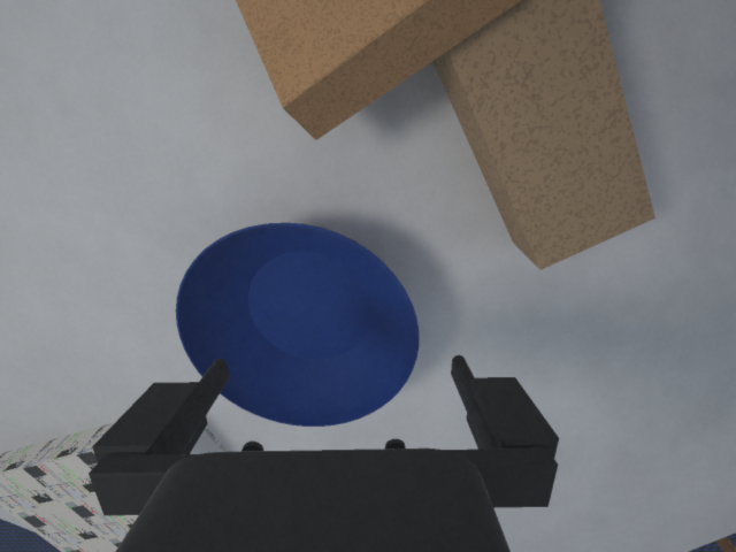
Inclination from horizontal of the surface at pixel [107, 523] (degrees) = 0
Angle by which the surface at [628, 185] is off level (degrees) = 0
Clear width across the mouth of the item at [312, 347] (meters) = 0.124
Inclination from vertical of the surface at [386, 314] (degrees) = 46
